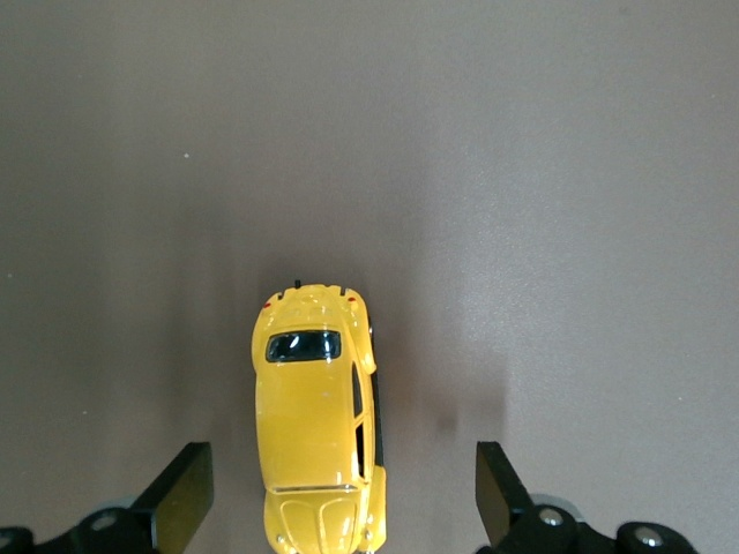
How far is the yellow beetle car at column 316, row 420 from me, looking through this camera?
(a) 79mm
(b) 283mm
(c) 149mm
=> (c) 149mm
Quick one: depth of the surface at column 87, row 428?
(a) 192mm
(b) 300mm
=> (a) 192mm
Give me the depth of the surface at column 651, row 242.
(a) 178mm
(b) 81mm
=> (a) 178mm
